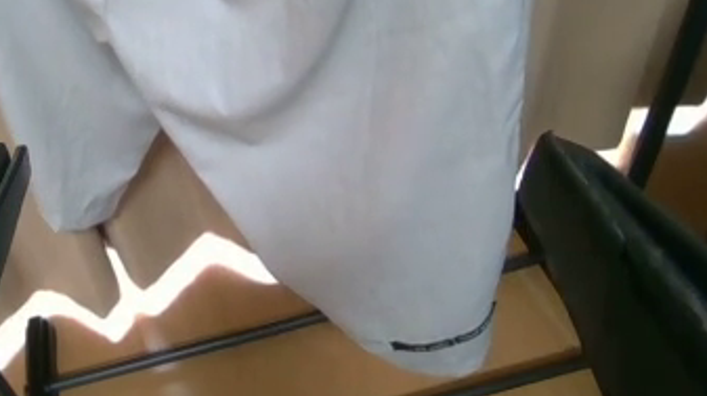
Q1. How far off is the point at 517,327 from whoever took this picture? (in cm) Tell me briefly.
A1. In this image, the depth of the point at 517,327 is roughly 107.8 cm.

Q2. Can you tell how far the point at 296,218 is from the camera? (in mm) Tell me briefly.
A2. The point at 296,218 is at a depth of 548 mm.

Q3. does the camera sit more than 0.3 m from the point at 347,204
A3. yep

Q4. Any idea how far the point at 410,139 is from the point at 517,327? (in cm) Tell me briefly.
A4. The estimated distance from the point at 517,327 to the point at 410,139 is 70.3 cm.

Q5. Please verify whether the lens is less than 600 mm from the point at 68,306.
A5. nope

